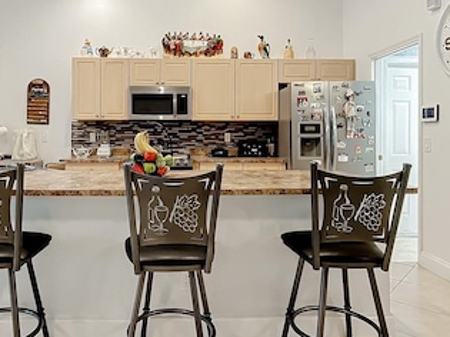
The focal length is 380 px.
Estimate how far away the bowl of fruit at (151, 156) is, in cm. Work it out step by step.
Edge pixels: (145, 130), (145, 174)
Real size: about 21.6 cm
Size in pixels = 174 - 130 = 44 px
Distance = focal length * real size / size in pixels = 380 * 21.6 / 44 = 186.5 cm
